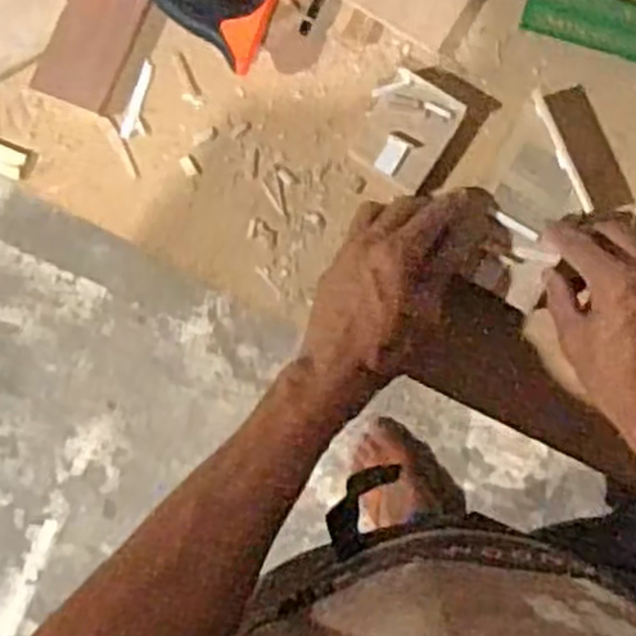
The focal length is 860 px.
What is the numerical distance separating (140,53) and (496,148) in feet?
0.893

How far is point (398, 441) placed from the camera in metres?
1.424

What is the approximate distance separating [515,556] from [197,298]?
42.35 inches

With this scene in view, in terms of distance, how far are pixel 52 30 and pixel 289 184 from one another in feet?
0.676

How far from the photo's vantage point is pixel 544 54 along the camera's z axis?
2.007ft

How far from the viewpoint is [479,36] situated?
0.613 m

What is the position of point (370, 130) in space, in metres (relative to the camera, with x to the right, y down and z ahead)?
(0.038, -0.136, 0.614)

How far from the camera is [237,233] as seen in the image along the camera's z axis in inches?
24.72

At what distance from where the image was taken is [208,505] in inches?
17.78

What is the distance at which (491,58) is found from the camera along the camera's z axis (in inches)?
24.12

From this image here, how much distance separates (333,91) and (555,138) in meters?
0.167

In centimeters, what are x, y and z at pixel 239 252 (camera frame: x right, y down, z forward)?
(-5.4, -4.9, 62.8)

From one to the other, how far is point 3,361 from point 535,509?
2.908 ft

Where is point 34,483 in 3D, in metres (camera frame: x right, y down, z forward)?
(-0.439, 0.247, 1.501)

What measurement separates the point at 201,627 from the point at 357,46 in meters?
0.393

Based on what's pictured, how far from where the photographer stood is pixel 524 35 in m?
0.613

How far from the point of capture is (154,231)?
0.635 m

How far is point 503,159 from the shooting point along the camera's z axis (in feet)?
1.967
